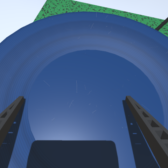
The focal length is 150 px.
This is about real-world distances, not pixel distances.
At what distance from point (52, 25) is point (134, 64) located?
120 mm

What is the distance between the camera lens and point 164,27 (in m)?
0.241

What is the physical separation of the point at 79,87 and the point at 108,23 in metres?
0.104

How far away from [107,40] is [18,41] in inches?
4.56

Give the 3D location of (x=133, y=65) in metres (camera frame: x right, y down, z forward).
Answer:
(0.063, -0.024, 0.191)

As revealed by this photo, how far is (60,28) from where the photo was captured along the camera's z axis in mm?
194

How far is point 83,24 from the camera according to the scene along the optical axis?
0.202m

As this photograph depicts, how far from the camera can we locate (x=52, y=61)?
0.593ft

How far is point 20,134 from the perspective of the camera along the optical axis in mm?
133

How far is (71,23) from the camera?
0.199 m

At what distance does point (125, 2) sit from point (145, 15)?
0.045m

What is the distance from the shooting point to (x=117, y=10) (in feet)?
0.825

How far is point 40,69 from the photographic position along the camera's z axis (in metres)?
0.173

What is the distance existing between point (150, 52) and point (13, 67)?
6.76 inches

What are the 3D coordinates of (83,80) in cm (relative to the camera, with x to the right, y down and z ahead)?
(-0.1, -0.4, 17.2)

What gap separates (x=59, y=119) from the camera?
14.7cm

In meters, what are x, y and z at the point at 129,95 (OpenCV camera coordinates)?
(0.052, 0.013, 0.169)
